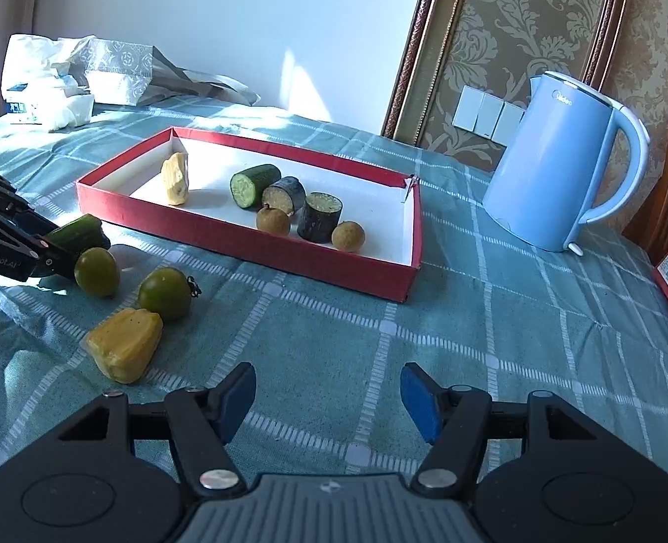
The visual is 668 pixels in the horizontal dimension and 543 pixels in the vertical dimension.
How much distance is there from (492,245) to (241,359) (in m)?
0.327

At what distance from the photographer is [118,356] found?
0.173 meters

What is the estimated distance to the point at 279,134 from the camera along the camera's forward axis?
1.828ft

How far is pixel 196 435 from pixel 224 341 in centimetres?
16.6

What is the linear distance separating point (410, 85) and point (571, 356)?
22.74 inches

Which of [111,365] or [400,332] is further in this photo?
[400,332]

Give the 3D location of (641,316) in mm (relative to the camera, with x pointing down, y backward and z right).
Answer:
(59, -383, 427)

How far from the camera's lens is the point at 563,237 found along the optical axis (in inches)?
17.40

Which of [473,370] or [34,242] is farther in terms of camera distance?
[473,370]

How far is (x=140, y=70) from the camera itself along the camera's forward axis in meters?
0.532

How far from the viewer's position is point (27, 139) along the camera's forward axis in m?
0.409

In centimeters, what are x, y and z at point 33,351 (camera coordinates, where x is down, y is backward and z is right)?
(4.9, -17.4, -19.0)

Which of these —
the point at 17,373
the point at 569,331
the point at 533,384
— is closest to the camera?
the point at 17,373

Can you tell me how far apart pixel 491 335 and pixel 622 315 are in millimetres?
250

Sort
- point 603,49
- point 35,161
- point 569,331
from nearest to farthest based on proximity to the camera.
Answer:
point 569,331, point 35,161, point 603,49

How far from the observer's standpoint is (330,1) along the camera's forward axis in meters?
0.649

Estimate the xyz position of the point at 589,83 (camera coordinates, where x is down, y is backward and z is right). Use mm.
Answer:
(-385, -551, 519)

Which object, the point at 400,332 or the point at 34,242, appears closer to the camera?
the point at 34,242

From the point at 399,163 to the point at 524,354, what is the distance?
0.380 m

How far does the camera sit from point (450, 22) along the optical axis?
22.31 inches

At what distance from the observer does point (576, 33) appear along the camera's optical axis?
0.508 m

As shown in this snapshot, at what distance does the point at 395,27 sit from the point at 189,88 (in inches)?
17.80

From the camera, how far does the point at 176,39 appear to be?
759 mm
